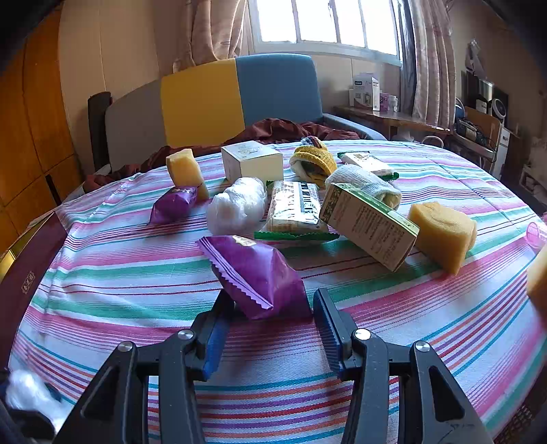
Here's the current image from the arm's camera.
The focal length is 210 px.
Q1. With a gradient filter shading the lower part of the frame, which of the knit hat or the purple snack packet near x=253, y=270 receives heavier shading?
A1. The purple snack packet.

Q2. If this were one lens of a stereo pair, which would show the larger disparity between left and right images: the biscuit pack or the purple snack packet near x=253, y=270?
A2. The purple snack packet.

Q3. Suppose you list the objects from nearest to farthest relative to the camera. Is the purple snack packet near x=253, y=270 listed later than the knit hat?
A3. No.

